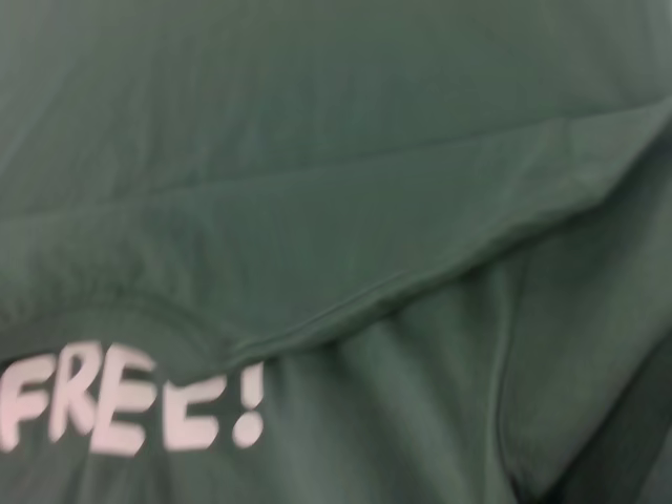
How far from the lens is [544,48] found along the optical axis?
10.02 inches

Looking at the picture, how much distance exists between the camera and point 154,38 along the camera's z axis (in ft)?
1.248

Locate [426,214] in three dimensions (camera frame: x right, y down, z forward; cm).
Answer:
(3.4, -1.6, 25.6)

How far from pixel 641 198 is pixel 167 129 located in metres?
0.240

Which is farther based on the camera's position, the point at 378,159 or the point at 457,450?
the point at 378,159

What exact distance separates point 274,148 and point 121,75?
0.452 feet

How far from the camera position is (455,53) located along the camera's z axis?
27.4 cm

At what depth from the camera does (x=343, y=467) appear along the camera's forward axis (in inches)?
9.06

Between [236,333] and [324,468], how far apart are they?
0.074 meters

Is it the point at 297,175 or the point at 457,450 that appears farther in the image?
the point at 297,175

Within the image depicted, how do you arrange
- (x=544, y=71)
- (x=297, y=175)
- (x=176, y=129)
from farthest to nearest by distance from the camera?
(x=176, y=129)
(x=297, y=175)
(x=544, y=71)

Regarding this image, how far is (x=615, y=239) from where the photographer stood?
0.219 metres

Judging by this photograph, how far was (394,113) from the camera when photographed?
0.916ft

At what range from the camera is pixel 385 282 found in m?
0.252

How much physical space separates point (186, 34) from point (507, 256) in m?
0.237

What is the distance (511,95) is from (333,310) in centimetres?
11.2

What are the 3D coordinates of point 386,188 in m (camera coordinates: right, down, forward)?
(0.019, -0.028, 0.269)

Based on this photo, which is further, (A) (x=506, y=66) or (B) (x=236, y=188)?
(B) (x=236, y=188)

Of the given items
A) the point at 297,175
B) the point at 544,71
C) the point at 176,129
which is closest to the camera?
the point at 544,71

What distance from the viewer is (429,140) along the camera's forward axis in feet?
0.874

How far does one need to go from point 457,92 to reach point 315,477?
0.164m

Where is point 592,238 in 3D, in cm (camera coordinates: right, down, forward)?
(8.8, -0.5, 22.4)

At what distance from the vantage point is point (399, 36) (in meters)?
0.291
